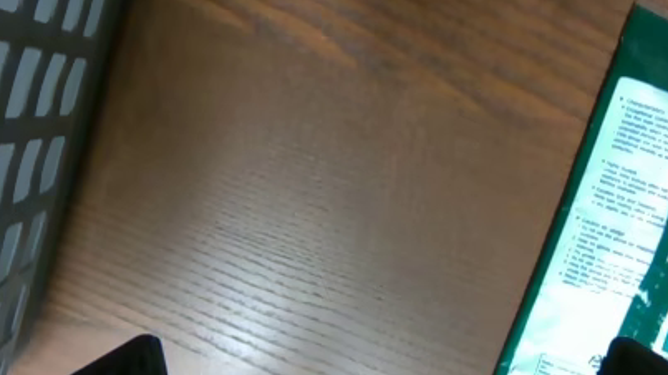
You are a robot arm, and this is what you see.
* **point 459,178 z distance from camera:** 29.4 centimeters
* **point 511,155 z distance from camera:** 29.1 centimeters
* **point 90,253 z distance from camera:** 30.9 centimeters
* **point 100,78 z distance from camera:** 29.6 centimeters
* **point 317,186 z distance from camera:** 29.9 centimeters
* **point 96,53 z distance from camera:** 26.7 centimeters
